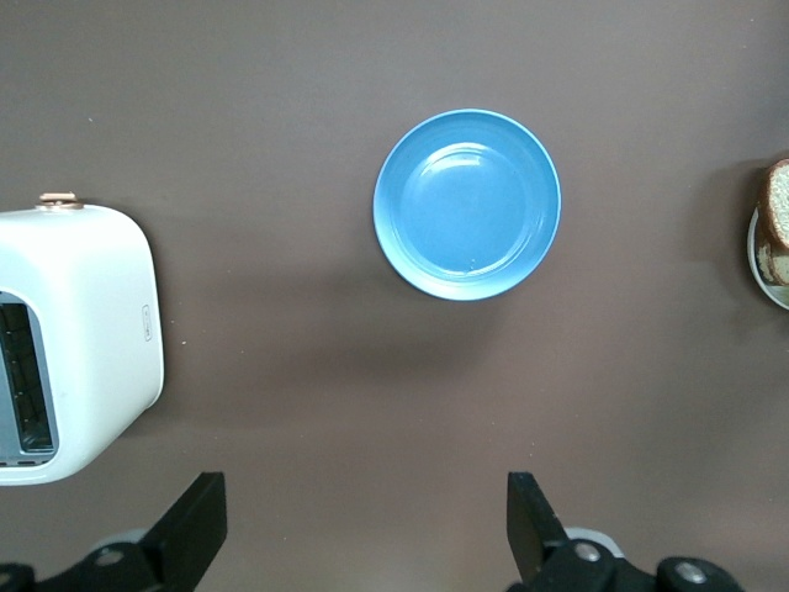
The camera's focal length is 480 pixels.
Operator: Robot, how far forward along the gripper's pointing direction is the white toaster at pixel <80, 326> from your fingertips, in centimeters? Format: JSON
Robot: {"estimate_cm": 22.0}
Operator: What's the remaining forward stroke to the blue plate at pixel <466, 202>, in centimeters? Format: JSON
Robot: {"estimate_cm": 36.8}
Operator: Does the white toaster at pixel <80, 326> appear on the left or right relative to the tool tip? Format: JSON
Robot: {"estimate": "left"}
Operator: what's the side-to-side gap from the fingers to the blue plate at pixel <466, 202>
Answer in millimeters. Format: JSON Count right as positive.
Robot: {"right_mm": 83}
